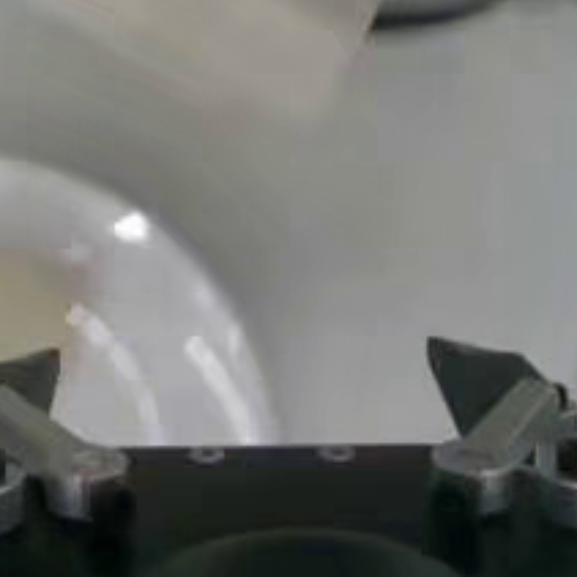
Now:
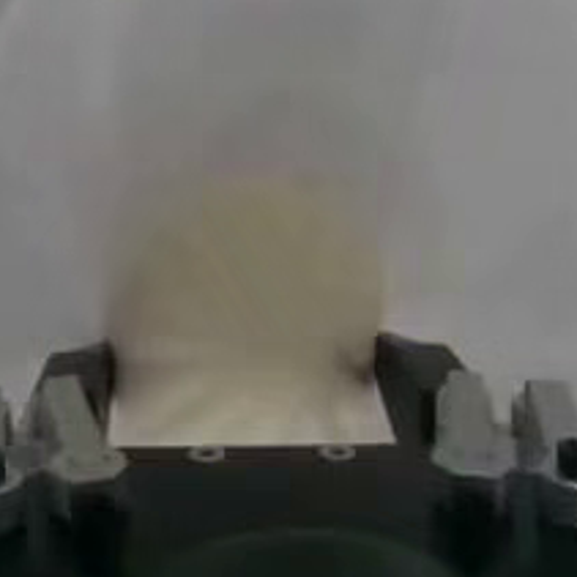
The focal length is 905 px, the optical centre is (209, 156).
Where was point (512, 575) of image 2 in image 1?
on the gripper
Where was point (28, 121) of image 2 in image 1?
out of view
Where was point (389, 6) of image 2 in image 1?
out of view
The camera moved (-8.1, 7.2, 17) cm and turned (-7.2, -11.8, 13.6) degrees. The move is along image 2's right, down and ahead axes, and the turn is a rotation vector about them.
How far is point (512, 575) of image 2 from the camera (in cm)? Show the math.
In image 1: it moves with the camera, so can't triangulate
Estimated depth ~ 13.6 cm
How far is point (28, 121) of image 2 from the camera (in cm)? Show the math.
In image 1: out of view, so can't triangulate
Estimated depth ~ 21.8 cm
